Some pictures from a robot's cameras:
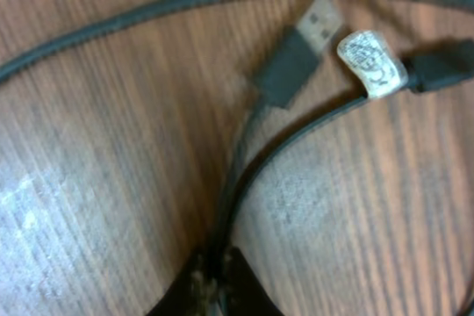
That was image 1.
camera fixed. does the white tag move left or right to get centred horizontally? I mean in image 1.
Left
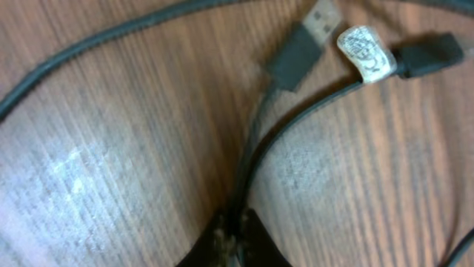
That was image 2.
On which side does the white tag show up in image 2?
Right
